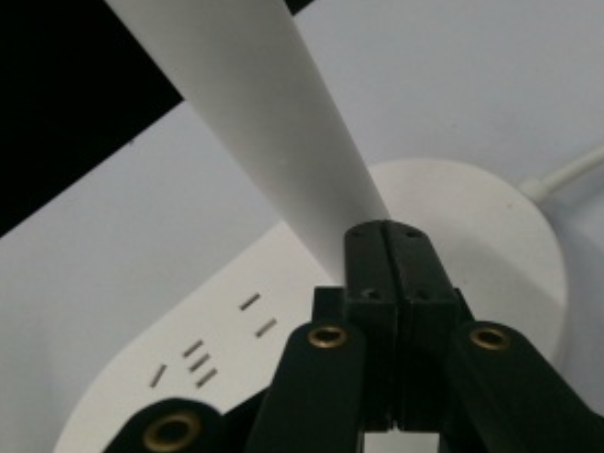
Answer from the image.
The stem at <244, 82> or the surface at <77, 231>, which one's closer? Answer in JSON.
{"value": "stem at <244, 82>"}
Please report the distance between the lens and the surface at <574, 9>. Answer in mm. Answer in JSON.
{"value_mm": 218}
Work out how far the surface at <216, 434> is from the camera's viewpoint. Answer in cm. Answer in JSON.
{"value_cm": 5.5}
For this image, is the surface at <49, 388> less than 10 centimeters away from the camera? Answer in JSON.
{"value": false}
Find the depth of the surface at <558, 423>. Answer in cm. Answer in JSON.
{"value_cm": 5.0}
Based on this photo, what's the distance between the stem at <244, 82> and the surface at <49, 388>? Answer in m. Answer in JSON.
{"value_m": 0.207}
